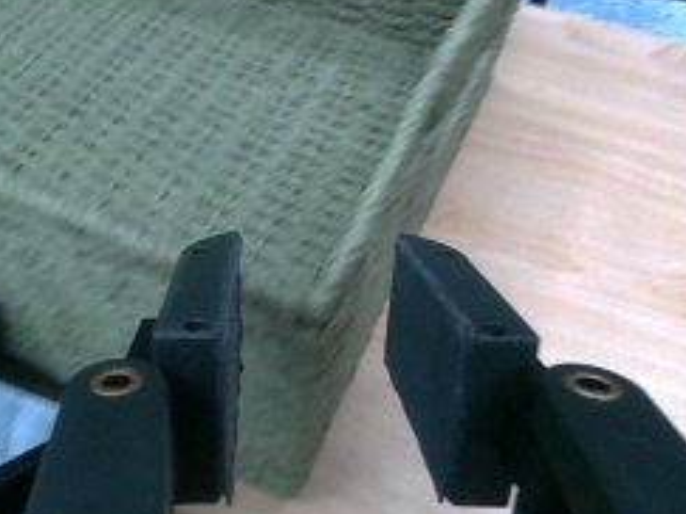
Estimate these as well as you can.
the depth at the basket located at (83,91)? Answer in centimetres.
Looks like 31.4 centimetres.

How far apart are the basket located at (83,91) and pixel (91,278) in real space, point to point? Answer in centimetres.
approx 21.0 centimetres

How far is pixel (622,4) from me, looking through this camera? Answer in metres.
Somewhere near 1.412 metres.

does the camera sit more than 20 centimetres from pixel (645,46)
Yes.

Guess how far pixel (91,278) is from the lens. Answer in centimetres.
14.3 centimetres, roughly.

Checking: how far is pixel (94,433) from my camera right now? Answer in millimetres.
It's 58 millimetres away.

